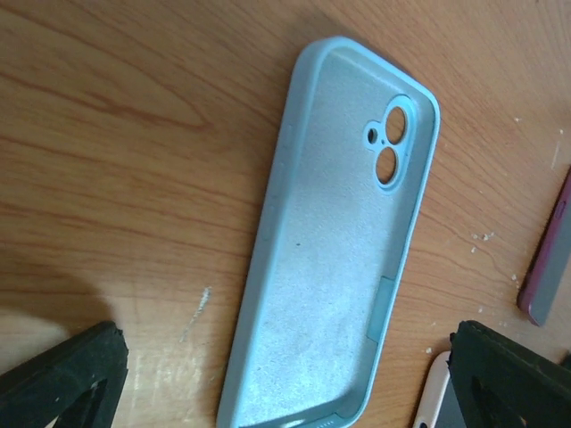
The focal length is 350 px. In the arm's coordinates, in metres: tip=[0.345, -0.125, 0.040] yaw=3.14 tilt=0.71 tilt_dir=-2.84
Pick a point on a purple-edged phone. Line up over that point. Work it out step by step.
Purple-edged phone: pixel (548, 267)
Going straight down, the gripper lands at: (229, 301)
Error right in the image: about 0.307 m
Error up in the image: about -0.063 m, ignoring height (the point only appears above the landing spot because of the viewpoint)
Image right, in the arm's axes = (cos(yaw), sin(yaw)) = (cos(3.14), sin(3.14)) = (-1.000, 0.002)
Image up, in the arm's axes = (-sin(yaw), cos(yaw)) = (-0.002, -1.000)
Move = error right * image right + error up * image up = 0.307 * (-1.000, 0.002) + (-0.063) * (-0.002, -1.000) = (-0.307, 0.064) m
Goal = tip + move = (0.345, -0.125) + (-0.307, 0.064) = (0.038, -0.061) m
Length of the move = sqrt((-0.307)^2 + 0.064^2) = 0.314 m
Lined up before moving (within 0.02 m)? 0.314 >= 0.02, so no
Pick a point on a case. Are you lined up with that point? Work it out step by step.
Case: pixel (335, 227)
Going straight down, the gripper lands at: (229, 301)
Error right in the image: about 0.046 m
Error up in the image: about 0.018 m
Image right, in the arm's axes = (cos(yaw), sin(yaw)) = (cos(3.14), sin(3.14)) = (-1.000, 0.002)
Image up, in the arm's axes = (-sin(yaw), cos(yaw)) = (-0.002, -1.000)
Move = error right * image right + error up * image up = 0.046 * (-1.000, 0.002) + 0.018 * (-0.002, -1.000) = (-0.046, -0.018) m
Goal = tip + move = (0.345, -0.125) + (-0.046, -0.018) = (0.299, -0.143) m
Length of the move = sqrt((-0.046)^2 + (-0.018)^2) = 0.049 m
Lined up (within 0.02 m)? 0.049 >= 0.02, so no
